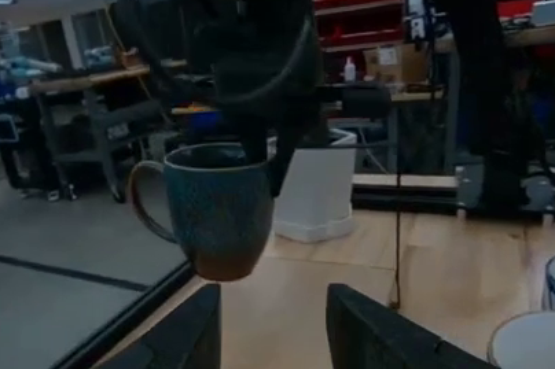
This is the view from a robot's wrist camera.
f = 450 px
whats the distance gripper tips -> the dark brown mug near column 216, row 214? 27.0 cm
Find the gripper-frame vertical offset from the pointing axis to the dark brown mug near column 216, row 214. down 6.0 cm
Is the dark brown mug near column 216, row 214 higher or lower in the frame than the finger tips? higher
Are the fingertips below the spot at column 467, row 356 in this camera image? no
